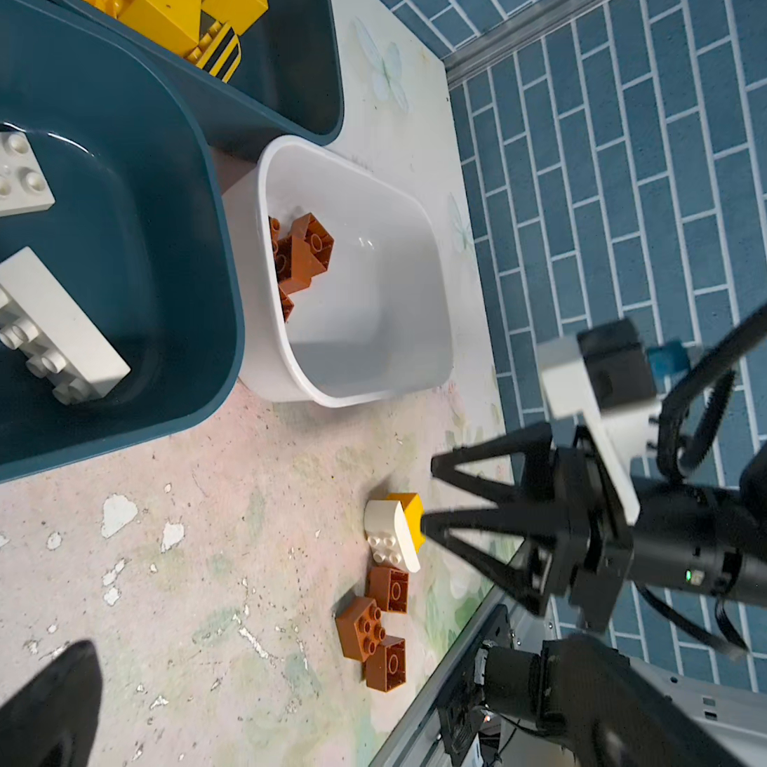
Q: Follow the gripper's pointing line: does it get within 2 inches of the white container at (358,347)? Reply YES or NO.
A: NO.
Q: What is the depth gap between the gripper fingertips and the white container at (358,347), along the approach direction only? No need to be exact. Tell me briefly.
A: The approach-axis offset between the TCP and the white container at (358,347) is 14 inches.
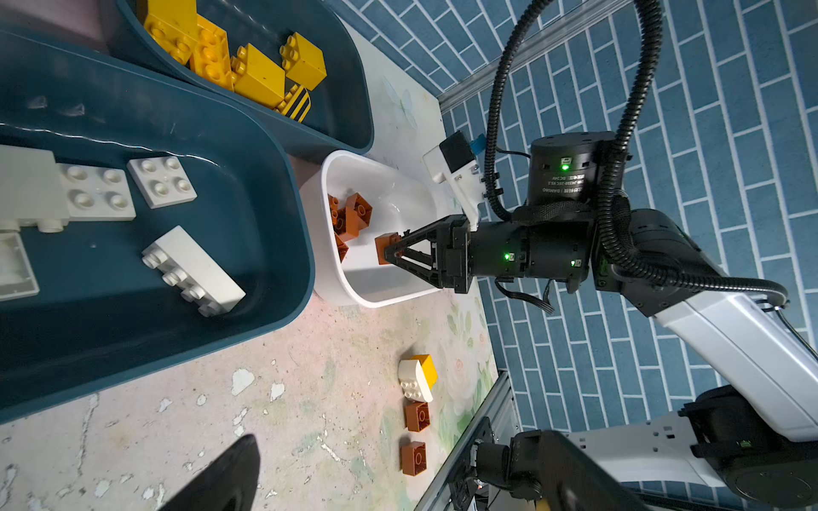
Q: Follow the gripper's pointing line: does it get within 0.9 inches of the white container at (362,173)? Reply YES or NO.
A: NO.
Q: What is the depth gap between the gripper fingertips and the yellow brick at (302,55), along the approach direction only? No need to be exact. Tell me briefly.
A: The approach-axis offset between the TCP and the yellow brick at (302,55) is 13 inches.
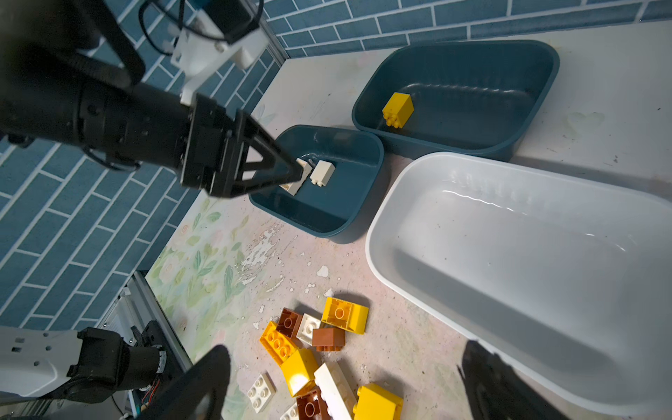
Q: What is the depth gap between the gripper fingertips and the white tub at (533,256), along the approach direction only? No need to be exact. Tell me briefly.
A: The approach-axis offset between the TCP and the white tub at (533,256) is 6 inches.
